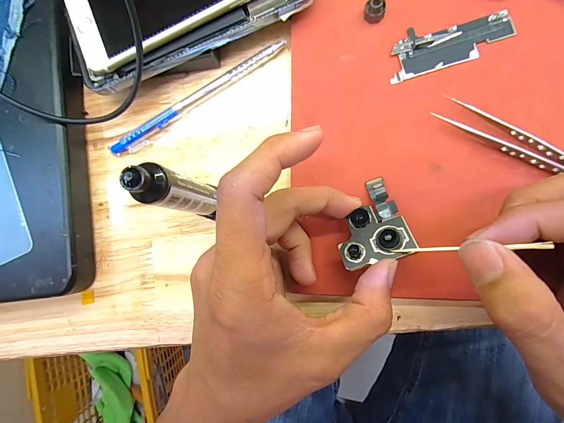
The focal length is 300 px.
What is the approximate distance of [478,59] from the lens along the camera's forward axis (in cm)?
18.0

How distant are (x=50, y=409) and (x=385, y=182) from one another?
2.622 feet

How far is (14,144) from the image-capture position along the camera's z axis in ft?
0.661

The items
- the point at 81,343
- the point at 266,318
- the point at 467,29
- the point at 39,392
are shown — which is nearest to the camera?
the point at 266,318

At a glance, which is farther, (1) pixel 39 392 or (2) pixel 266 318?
(1) pixel 39 392

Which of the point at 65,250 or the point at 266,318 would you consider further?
the point at 65,250

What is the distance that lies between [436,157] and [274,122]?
0.342ft

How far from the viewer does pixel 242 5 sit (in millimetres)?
183

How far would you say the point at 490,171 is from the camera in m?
0.176

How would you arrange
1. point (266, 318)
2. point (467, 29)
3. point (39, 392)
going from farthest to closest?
point (39, 392) → point (467, 29) → point (266, 318)

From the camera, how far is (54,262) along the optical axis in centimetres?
19.3

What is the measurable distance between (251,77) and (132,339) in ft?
0.651

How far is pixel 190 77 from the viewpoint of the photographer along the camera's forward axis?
0.212 metres

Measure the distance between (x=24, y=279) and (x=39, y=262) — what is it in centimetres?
1.3

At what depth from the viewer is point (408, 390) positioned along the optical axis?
0.365 metres

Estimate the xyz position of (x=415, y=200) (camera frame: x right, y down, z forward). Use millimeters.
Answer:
(80, -7, 180)

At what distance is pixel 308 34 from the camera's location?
0.638 ft

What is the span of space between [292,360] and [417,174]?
0.419ft

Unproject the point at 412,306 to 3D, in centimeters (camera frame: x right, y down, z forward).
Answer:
(8.0, 5.8, 18.4)

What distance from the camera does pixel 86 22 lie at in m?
0.190

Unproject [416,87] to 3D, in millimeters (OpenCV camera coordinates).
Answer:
(82, -76, 183)

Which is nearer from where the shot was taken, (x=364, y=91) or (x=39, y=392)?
(x=364, y=91)
